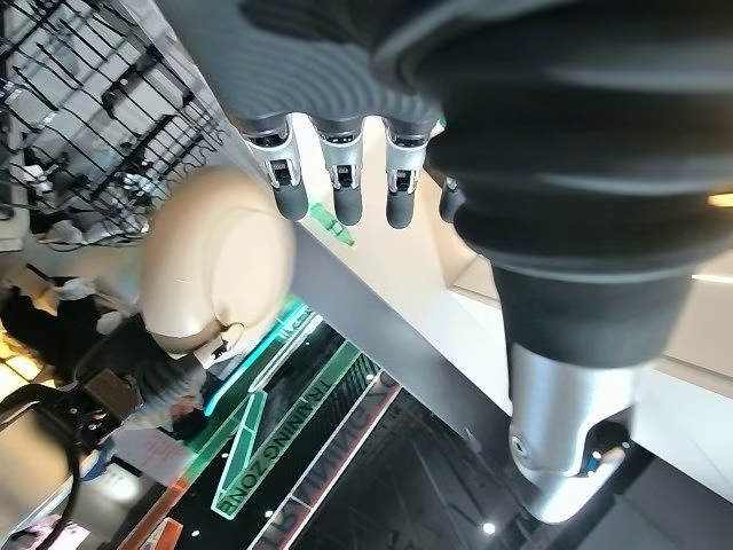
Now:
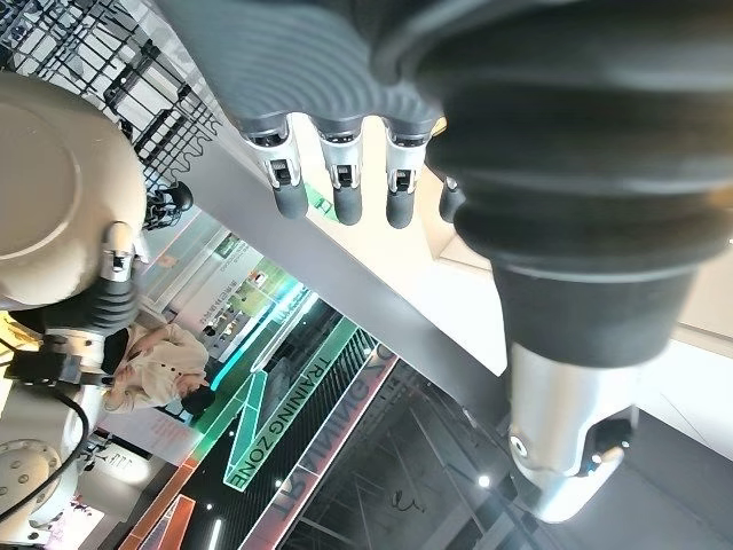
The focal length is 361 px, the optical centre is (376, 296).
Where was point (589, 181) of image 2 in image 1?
on the gripper
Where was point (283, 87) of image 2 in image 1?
on the gripper
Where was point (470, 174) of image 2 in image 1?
on the gripper
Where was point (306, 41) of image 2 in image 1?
moved
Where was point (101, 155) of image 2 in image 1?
moved
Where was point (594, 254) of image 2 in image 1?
on the gripper
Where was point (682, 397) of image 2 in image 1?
out of view
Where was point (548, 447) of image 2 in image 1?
on the gripper
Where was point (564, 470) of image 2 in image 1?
on the gripper
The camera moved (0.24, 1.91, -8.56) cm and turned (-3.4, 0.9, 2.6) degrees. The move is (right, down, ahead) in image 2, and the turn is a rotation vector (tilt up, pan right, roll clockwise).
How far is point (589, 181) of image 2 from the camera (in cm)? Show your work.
In image 1: it moves with the camera, so can't triangulate
Depth by eye: about 5.4 cm
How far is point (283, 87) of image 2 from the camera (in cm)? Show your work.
In image 1: it moves with the camera, so can't triangulate
Depth by eye: about 8.1 cm
